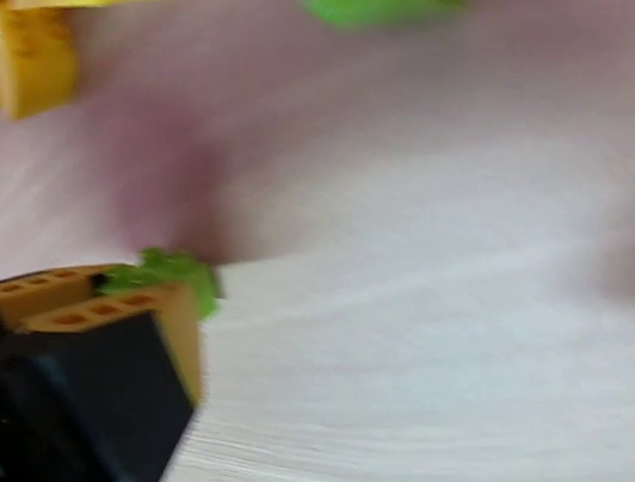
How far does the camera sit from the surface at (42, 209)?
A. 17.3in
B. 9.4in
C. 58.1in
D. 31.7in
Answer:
B
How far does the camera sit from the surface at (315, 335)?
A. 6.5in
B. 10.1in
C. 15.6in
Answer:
A
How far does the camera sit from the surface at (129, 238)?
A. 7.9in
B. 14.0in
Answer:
A
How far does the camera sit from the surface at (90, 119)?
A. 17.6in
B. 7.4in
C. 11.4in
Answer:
B
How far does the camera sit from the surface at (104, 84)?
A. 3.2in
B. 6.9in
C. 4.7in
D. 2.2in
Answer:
B
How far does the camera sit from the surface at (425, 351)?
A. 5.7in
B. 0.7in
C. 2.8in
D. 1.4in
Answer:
A
